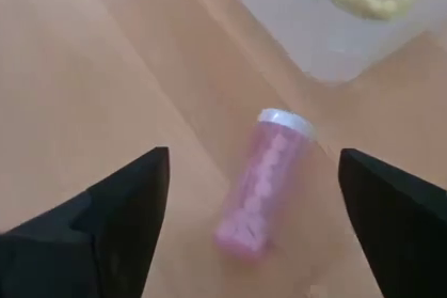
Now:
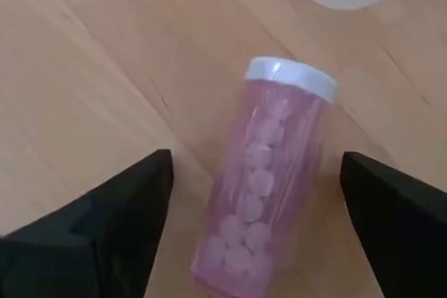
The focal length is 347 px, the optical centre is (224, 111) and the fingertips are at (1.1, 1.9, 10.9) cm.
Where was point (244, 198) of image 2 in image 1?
[251, 198]
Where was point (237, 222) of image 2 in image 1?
[244, 213]
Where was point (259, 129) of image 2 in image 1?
[264, 155]
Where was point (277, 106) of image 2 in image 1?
[276, 140]
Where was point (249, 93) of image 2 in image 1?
[258, 130]
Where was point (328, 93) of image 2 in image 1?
[307, 132]
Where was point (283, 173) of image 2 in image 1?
[277, 184]
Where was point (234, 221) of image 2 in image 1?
[242, 212]
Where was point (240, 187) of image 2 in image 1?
[248, 192]
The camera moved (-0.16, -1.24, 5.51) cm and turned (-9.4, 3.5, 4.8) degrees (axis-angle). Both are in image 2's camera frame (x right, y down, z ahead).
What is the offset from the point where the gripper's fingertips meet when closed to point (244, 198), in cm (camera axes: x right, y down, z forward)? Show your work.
Match in image 1: (251, 198)
Lens distortion: small
Corrected for the turn = (251, 198) rotated by (9.4, -3.5, -4.8) degrees = (234, 138)
Shift in y = 138 − 198 = -60 px
Pixels from centre = 138 − 111 = 27 px
Depth = (focal length × move down − pixels from centre × move ahead) / shift = (347 × (-1.24) − 27 × 5.51) / (-60) = (-430.28 − 148.77) / (-60) = -579.05 / (-60) = 9.7 cm
Right of the camera = (x − centre x) × depth / focal length = (244 − 224) × 9.7 / 347 = 0.6 cm
Down from the camera = (y − centre y) × depth / focal length = (198 − 111) × 9.7 / 347 = 2.4 cm
From the fingertips = (right, down, depth) − fingertips = (0.6, 2.4, 9.7) − (1.1, 1.9, 10.9) = (-0.5, 0.5, -1.2) cm
If I closed now, would that point be between the fingertips? yes
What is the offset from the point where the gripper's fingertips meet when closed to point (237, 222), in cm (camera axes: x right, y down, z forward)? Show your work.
Match in image 1: (244, 213)
Lens distortion: small
Corrected for the turn = (244, 213) rotated by (9.4, -3.5, -4.8) degrees = (228, 152)
Shift in y = 152 − 222 = -70 px
Pixels from centre = 152 − 111 = 41 px
Depth = (focal length × move down − pixels from centre × move ahead) / shift = (347 × (-1.24) − 41 × 5.51) / (-70) = (-430.28 − 225.91) / (-70) = -656.19 / (-70) = 9.4 cm
Right of the camera = (x − centre x) × depth / focal length = (237 − 224) × 9.4 / 347 = 0.4 cm
Down from the camera = (y − centre y) × depth / focal length = (222 − 111) × 9.4 / 347 = 3.0 cm
From the fingertips = (right, down, depth) − fingertips = (0.4, 3.0, 9.4) − (1.1, 1.9, 10.9) = (-0.7, 1.1, -1.5) cm
If I closed now, would that point be between the fingertips? yes
